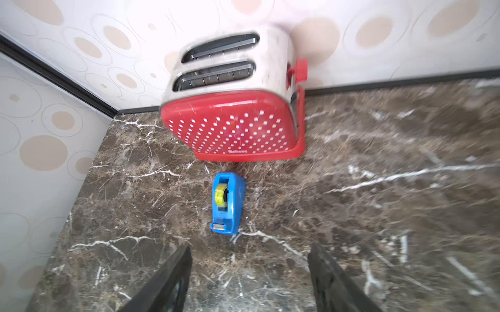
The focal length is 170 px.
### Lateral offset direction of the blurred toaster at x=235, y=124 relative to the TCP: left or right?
left

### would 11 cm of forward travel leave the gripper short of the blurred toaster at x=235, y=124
yes

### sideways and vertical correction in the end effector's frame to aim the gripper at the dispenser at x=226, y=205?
left by 4.9 cm, then down by 15.8 cm

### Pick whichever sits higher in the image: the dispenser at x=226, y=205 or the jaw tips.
the dispenser at x=226, y=205

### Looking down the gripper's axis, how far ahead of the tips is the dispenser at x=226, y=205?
21.5 cm

